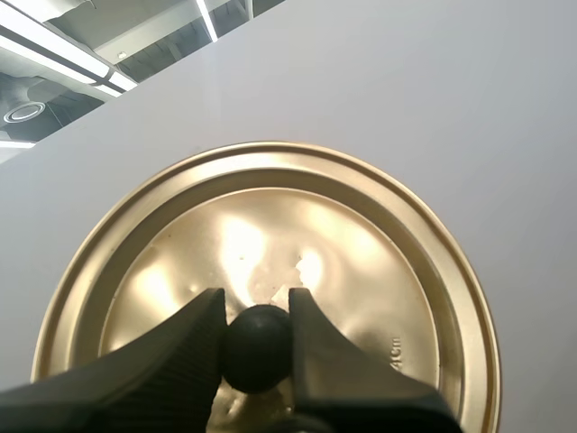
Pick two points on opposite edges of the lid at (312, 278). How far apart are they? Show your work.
Physical size ≈ 16.0 cm
Endpoints: (78, 250), (485, 300)
Apparent size = sqrt((485 - 78)^2 + (300 - 250)^2) = 410 px
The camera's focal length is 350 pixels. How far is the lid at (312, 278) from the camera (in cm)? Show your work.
Depth = focal length * physical size / apparent size = 350 * 16.0 / 410 = 13.7 cm
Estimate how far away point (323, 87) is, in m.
0.246
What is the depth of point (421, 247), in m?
0.137
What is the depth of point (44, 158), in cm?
24.1
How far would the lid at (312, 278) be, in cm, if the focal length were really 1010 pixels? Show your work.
Depth = focal length * physical size / apparent size = 1010 * 16.0 / 410 = 39.4 cm
